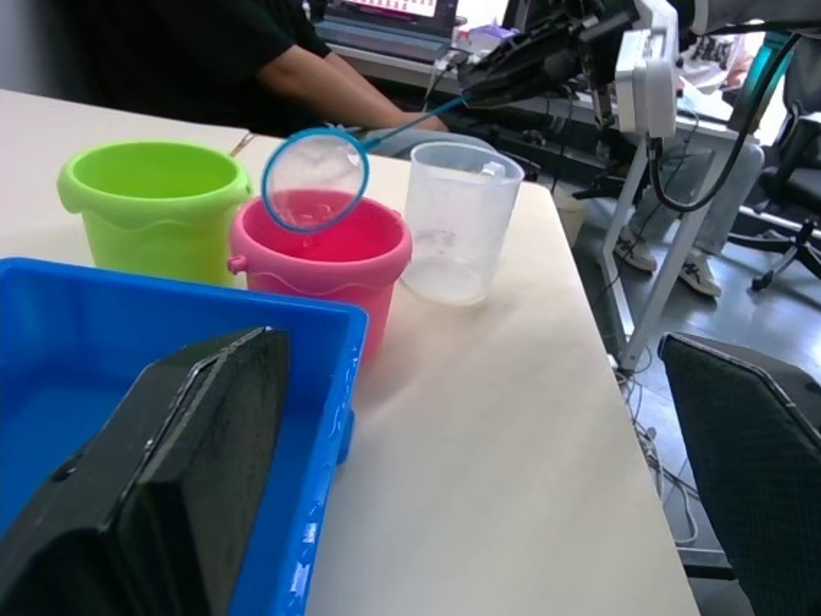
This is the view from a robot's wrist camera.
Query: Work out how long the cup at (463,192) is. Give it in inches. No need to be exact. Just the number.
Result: 5
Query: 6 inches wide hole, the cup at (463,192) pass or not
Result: yes
